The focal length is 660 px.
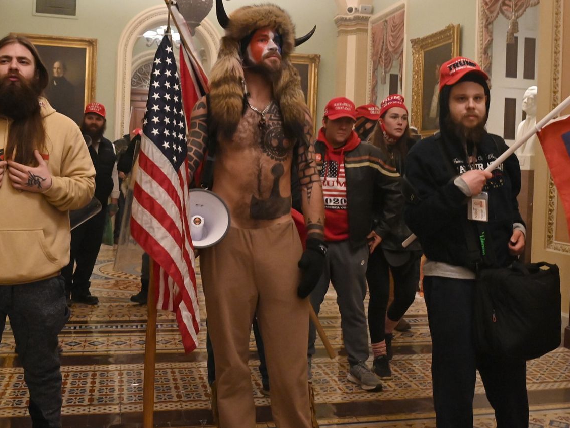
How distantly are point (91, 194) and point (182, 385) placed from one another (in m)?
1.90

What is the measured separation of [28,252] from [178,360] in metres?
2.52

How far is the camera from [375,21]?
1255 cm

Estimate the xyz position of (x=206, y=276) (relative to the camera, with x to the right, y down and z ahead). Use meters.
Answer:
(-0.35, 0.28, 2.99)

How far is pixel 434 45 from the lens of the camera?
32.8 ft

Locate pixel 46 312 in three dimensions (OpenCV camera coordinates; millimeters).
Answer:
(-962, 395, 2719)

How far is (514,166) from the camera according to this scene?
311 centimetres

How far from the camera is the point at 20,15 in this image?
1236cm

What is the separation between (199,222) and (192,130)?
0.41 meters

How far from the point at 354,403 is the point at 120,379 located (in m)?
1.55

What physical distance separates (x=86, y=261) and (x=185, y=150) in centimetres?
401

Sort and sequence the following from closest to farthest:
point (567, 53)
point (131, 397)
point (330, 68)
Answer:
1. point (131, 397)
2. point (567, 53)
3. point (330, 68)

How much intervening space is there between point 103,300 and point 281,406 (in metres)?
4.44

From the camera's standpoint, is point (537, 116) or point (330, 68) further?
point (330, 68)

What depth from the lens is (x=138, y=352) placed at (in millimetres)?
5110

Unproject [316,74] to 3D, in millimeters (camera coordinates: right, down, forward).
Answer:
(635, -2796, 13223)

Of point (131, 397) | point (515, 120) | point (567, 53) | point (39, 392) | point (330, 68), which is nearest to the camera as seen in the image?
point (39, 392)

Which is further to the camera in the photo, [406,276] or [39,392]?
[406,276]

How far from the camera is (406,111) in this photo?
523cm

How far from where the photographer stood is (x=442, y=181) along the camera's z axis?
2941 millimetres

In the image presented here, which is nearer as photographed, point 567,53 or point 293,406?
point 293,406

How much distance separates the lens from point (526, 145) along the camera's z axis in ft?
23.6

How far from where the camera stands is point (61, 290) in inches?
111
